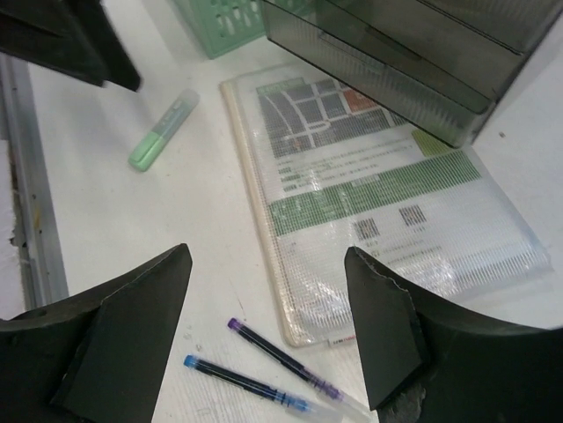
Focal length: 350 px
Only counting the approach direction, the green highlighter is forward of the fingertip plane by 0.23 meters.
